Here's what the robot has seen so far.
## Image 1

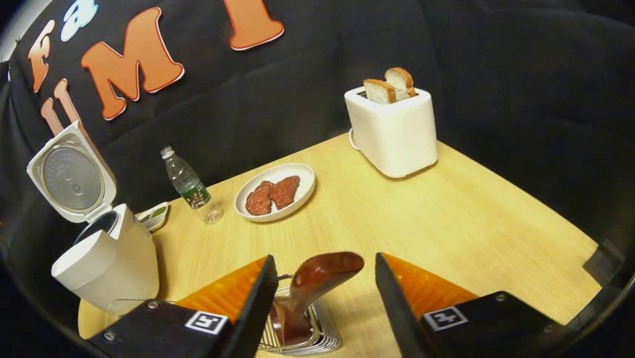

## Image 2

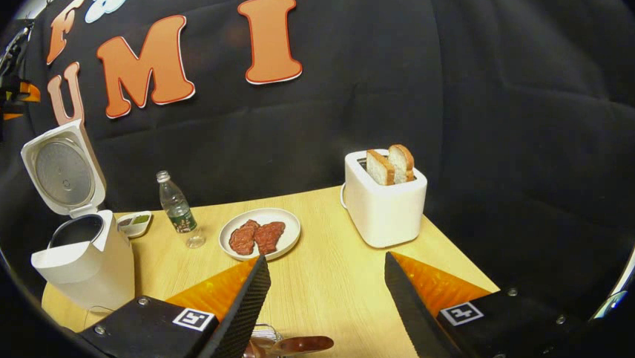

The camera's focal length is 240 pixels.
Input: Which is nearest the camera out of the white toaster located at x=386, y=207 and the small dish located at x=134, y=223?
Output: The white toaster.
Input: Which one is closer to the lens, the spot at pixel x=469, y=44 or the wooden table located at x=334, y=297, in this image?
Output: The wooden table located at x=334, y=297.
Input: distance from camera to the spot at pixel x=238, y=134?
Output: 652 millimetres.
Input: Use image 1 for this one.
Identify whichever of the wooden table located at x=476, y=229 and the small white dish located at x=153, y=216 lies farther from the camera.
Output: The small white dish.
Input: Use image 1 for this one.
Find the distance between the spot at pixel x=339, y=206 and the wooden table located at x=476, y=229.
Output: 244 millimetres.
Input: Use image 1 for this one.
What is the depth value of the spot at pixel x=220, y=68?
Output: 559 millimetres.
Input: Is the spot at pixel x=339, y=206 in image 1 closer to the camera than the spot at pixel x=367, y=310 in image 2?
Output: Nope.
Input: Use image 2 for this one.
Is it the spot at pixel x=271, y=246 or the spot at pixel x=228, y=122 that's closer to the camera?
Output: The spot at pixel x=271, y=246.
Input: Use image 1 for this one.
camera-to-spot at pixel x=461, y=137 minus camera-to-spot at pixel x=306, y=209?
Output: 223 millimetres.
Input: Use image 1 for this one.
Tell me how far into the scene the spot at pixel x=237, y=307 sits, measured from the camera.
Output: 89 millimetres.
